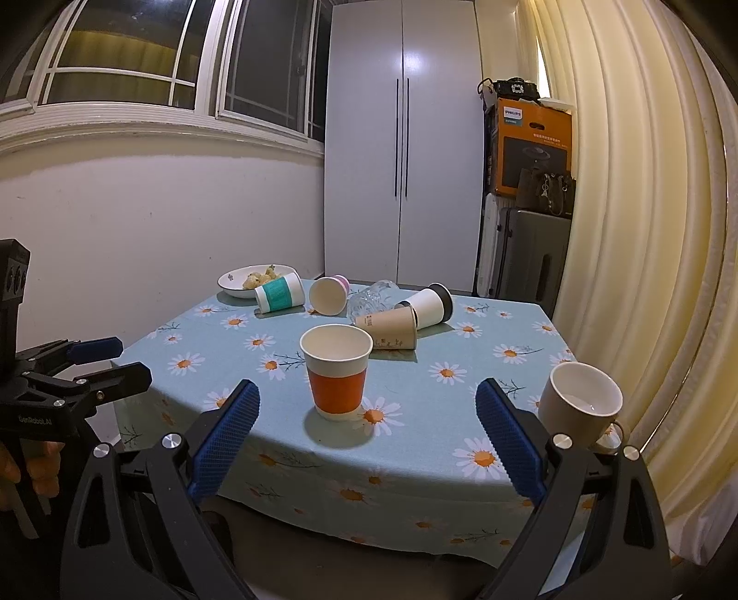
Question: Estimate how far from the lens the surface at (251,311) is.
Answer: 568 millimetres

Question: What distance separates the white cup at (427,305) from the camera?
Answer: 485 millimetres

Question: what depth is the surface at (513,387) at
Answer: 348 millimetres

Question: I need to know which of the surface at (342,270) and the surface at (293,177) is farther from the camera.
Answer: the surface at (342,270)

